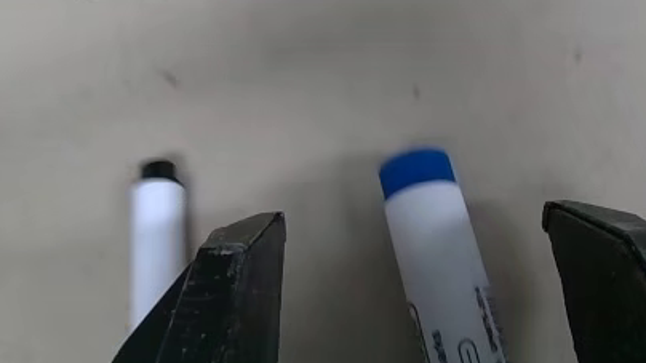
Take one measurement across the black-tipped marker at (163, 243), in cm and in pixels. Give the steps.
Physical size ≈ 1.1 cm
Edges: (130, 243), (189, 243)
Size in the image = 189 − 130 = 59 px
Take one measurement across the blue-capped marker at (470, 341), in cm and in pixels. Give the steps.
Physical size ≈ 1.3 cm
Edges: (424, 353), (501, 333)
Size in the image = √((501 − 424)² + (353 − 333)²) = 80 px
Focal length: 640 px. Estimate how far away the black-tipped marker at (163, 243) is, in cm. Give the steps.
Distance = focal length × physical size ÷ size in the image = 640 × 1.1 ÷ 59 = 11.9 cm
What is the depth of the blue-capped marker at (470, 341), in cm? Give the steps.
Distance = focal length × physical size ÷ size in the image = 640 × 1.3 ÷ 80 = 10.4 cm
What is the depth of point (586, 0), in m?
0.138
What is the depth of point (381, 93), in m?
0.135
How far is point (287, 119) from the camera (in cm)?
13.4
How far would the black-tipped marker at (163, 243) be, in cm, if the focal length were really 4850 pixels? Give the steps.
Distance = focal length × physical size ÷ size in the image = 4850 × 1.1 ÷ 59 = 90.4 cm
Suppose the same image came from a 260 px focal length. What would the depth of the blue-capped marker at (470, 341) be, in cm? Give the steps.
Distance = focal length × physical size ÷ size in the image = 260 × 1.3 ÷ 80 = 4.2 cm
